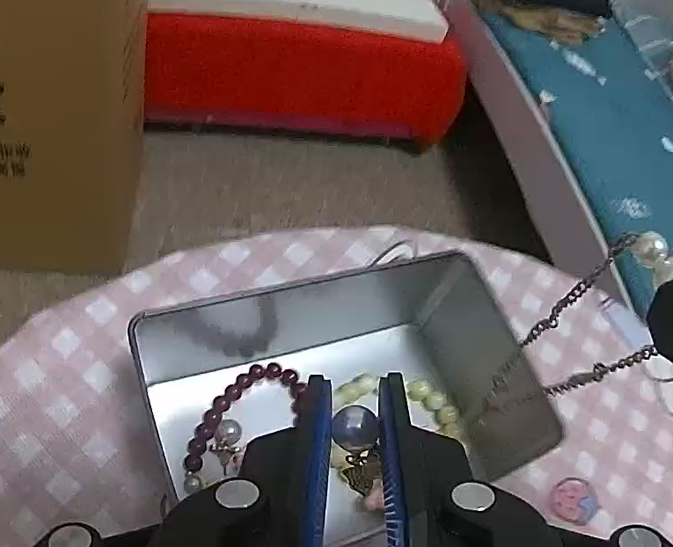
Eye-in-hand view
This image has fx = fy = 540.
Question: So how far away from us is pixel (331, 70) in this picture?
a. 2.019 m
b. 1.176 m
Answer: b. 1.176 m

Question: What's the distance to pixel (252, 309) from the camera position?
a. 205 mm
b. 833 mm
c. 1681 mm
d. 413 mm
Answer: a. 205 mm

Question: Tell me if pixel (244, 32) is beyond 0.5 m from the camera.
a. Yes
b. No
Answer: a. Yes

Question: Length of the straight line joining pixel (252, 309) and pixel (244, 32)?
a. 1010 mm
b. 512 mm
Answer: a. 1010 mm

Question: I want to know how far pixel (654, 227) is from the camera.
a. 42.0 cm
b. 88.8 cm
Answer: b. 88.8 cm

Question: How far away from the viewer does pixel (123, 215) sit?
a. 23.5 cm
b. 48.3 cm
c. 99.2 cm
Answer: c. 99.2 cm

